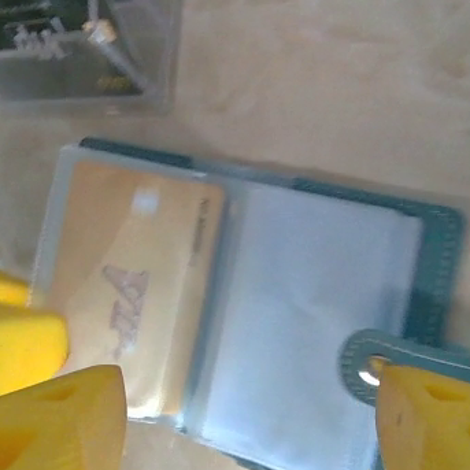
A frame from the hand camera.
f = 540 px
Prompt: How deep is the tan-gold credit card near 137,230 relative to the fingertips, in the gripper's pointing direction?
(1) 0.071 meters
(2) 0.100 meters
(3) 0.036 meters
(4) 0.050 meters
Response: 2

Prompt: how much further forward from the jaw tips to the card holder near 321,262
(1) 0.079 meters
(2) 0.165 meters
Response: 1

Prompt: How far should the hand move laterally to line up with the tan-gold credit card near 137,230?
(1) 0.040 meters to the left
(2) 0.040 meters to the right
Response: 1

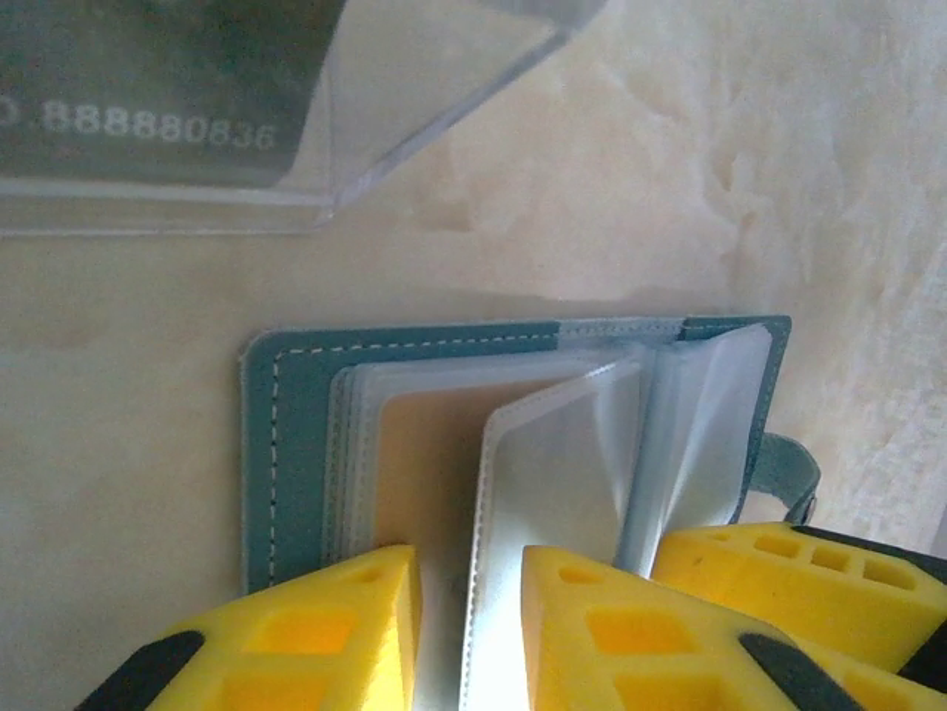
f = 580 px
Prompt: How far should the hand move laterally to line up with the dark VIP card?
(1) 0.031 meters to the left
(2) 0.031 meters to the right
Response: 1

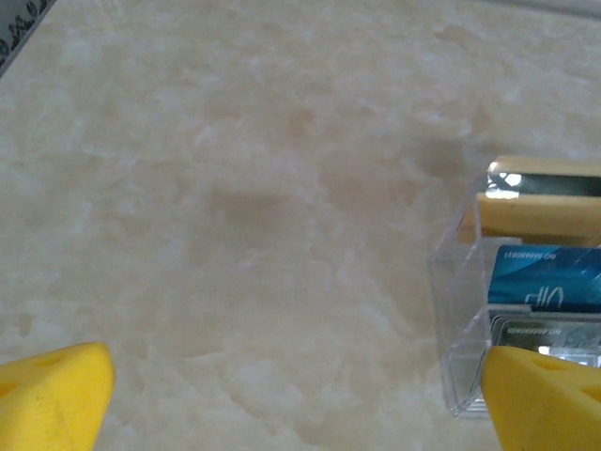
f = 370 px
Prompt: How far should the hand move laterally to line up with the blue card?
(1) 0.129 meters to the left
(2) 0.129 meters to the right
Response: 2

